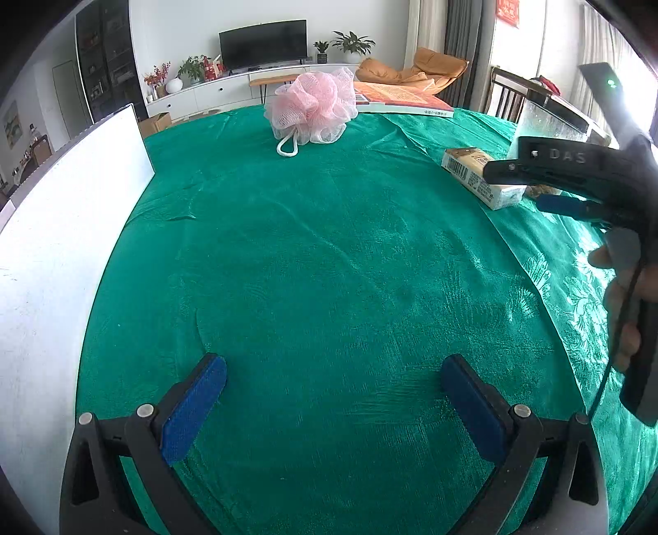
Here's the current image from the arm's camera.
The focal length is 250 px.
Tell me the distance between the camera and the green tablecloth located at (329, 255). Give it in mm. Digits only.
153

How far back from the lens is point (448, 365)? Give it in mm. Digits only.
103

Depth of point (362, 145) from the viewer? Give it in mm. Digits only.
248

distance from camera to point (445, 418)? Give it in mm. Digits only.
98

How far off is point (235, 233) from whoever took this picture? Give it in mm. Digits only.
166

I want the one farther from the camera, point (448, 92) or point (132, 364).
point (448, 92)

